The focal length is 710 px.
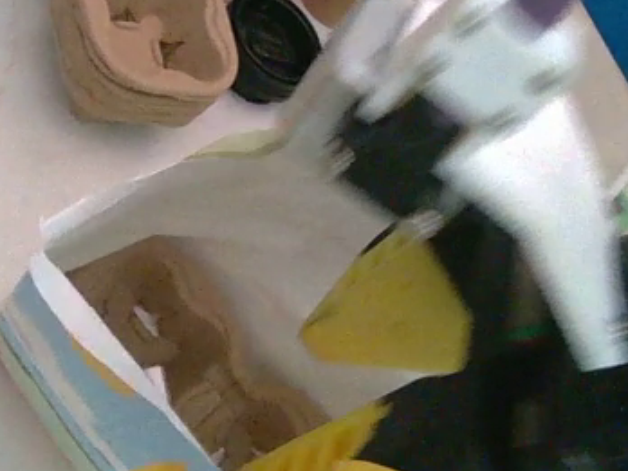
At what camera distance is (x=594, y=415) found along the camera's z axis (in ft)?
0.447

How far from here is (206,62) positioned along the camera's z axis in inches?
18.06

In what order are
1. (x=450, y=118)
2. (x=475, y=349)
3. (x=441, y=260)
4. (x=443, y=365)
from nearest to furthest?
(x=450, y=118), (x=475, y=349), (x=441, y=260), (x=443, y=365)

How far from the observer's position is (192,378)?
1.330 ft

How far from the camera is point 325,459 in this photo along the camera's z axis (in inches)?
6.23

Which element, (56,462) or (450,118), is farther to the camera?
(56,462)

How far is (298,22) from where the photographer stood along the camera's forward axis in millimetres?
584

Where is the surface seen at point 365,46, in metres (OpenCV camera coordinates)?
(0.009, -0.032, 0.122)

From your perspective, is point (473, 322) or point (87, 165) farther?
point (87, 165)

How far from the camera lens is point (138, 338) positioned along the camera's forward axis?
15.76 inches

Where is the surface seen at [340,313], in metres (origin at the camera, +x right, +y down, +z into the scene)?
(0.008, 0.025, 0.227)

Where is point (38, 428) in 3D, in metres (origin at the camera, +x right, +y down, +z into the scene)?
(-0.149, 0.105, 0.371)

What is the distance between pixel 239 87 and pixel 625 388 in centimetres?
45.0

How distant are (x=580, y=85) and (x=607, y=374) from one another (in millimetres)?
706

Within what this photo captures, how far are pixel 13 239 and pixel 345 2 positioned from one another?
0.368 metres

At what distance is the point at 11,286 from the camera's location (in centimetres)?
39.0

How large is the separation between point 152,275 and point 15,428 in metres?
0.109

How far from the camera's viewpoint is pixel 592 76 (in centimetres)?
77.2

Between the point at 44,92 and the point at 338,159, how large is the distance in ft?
1.228

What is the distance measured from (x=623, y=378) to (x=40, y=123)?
39.2 centimetres

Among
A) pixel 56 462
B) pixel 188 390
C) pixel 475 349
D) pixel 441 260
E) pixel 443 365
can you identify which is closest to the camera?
pixel 475 349

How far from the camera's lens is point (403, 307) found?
0.713 ft

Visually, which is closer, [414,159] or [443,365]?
[414,159]
